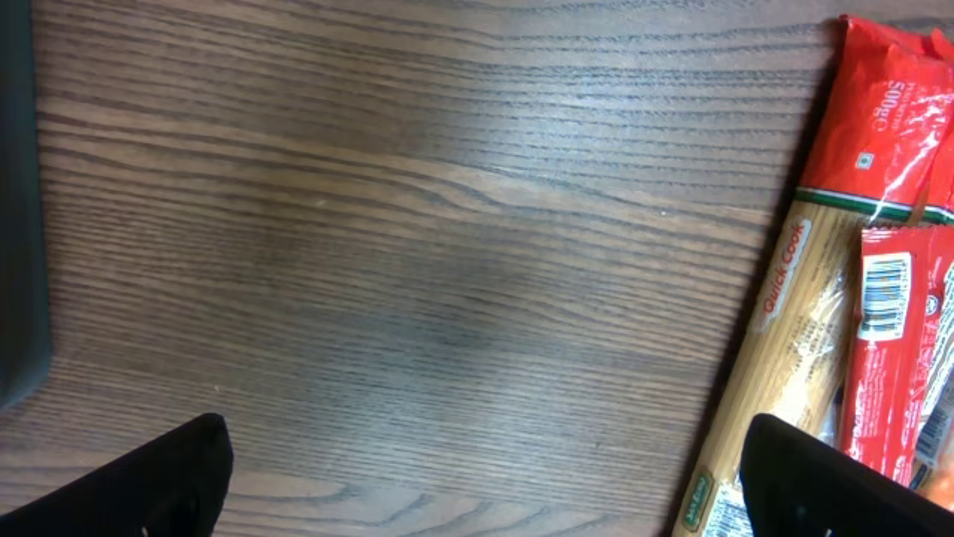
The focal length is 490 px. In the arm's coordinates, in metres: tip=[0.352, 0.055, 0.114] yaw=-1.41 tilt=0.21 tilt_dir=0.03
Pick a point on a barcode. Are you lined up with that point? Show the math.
Barcode: at (886, 284)
Spot straight below the gripper: (469, 278)
Gap right in the image ≈ 0.152 m
Gap up in the image ≈ 0.011 m
Image right, in the arm's axes = (cos(yaw), sin(yaw)) = (cos(-1.41), sin(-1.41)) = (0.160, -0.987)
Image up, in the arm's axes = (-sin(yaw), cos(yaw)) = (0.987, 0.160)
Move = gap right × image right + gap up × image up = 0.152 × (0.160, -0.987) + 0.011 × (0.987, 0.160) = (0.035, -0.148) m
New position = tip + move = (0.352, 0.055) + (0.035, -0.148) = (0.387, -0.093) m
Length of the move = √(0.035² + (-0.148)²) = 0.152 m
Lined up (within 0.02 m)? 0.152 ≥ 0.02, so no
